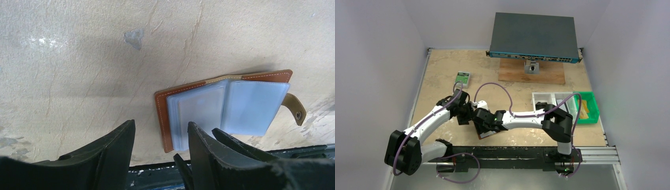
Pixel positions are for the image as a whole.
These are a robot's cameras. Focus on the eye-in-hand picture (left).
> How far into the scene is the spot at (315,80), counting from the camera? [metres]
0.253 metres
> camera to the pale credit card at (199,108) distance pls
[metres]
0.193 metres
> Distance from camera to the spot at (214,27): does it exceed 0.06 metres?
yes
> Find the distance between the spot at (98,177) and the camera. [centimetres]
6.8 centimetres
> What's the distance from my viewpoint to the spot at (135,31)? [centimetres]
13.5 centimetres
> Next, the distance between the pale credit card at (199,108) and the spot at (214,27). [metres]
0.087 metres
